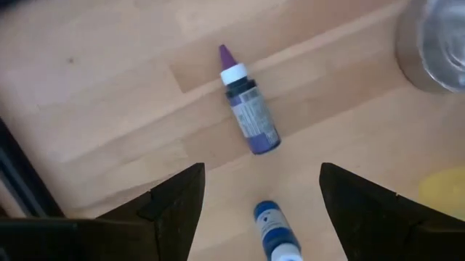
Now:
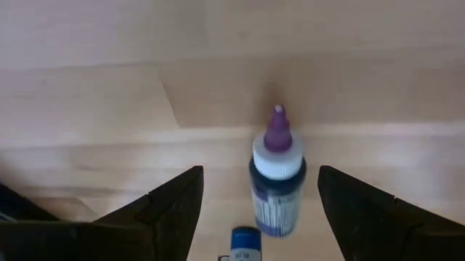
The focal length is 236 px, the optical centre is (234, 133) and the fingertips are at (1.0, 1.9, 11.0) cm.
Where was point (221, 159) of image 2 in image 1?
[215, 113]
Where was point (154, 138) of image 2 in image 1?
[169, 109]
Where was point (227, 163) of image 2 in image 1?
[220, 116]
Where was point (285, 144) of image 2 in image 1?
[234, 63]
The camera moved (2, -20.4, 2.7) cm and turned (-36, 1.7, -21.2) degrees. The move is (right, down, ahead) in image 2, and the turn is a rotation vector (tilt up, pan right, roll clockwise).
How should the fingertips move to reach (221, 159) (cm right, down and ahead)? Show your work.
Same point in image 1: (215, 113)
Lens distortion: small
Corrected for the turn = (215, 113) rotated by (36, -1.7, 21.2) degrees = (246, -77)
Parallax in y = -77 − 159 = -236 px
Pixels from centre = -77 − 133 = -210 px
Depth = (focal length × move down − pixels from centre × move ahead) / parallax = (236 × (-20.4) − (-210) × 2.7) / (-236) = (-4814.4 − (-567)) / (-236) = -4247.4 / (-236) = 18.0 cm
Right of the camera = (x − centre x) × depth / focal length = (221 − 234) × 18.0 / 236 = -1.0 cm
Down from the camera = (y − centre y) × depth / focal length = (159 − 133) × 18.0 / 236 = 2.0 cm
From the fingertips = (right, down, depth) − fingertips = (-1.0, 2.0, 18.0) − (1.0, 1.9, 11.0) = (-2.0, 0.1, 7.0) cm
Is that point where the fingertips would close? no
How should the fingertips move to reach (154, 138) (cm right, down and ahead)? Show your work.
Same point in image 1: (169, 109)
Lens distortion: small
Corrected for the turn = (169, 109) rotated by (36, -1.7, 21.2) degrees = (188, -113)
Parallax in y = -113 − 138 = -251 px
Pixels from centre = -113 − 133 = -246 px
Depth = (focal length × move down − pixels from centre × move ahead) / parallax = (236 × (-20.4) − (-246) × 2.7) / (-251) = (-4814.4 − (-664.2)) / (-251) = -4150.2 / (-251) = 16.5 cm
Right of the camera = (x − centre x) × depth / focal length = (154 − 234) × 16.5 / 236 = -5.6 cm
Down from the camera = (y − centre y) × depth / focal length = (138 − 133) × 16.5 / 236 = 0.3 cm
From the fingertips = (right, down, depth) − fingertips = (-5.6, 0.3, 16.5) − (1.0, 1.9, 11.0) = (-6.6, -1.6, 5.5) cm
Is that point where the fingertips would close? no
